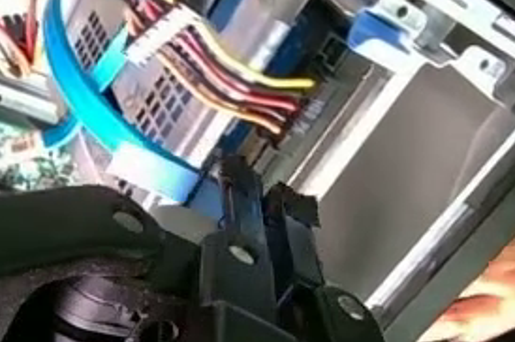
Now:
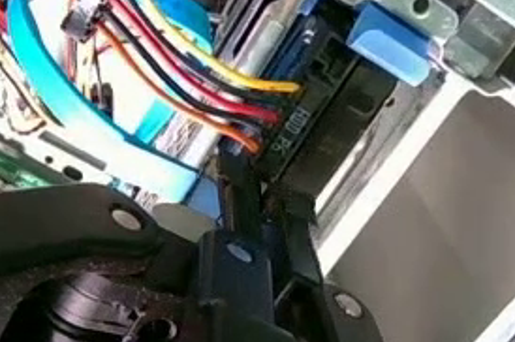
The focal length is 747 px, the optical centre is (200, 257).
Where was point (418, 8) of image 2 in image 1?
[400, 14]
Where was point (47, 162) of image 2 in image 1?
out of view
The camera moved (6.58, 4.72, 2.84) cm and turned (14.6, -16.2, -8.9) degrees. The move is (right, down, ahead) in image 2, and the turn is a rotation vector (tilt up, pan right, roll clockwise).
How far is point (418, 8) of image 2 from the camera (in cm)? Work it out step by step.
Match in image 1: (400, 14)
Lens distortion: small
Corrected for the turn = (400, 14) rotated by (-14.6, 16.2, 8.9) degrees = (661, 248)
Disparity in x = 661 - 418 = 243 px
Pixels from centre = 661 - 200 = 461 px
Depth = (focal length × move right - pixels from centre × move ahead) / disparity = (747 × 6.58 - 461 × 2.84) / 243 = (4915.26 - 1309.24) / 243 = 3606.02 / 243 = 14.8 cm
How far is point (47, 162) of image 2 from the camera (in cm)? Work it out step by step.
Match in image 1: out of view, so can't triangulate
Estimated depth ≈ 32.3 cm
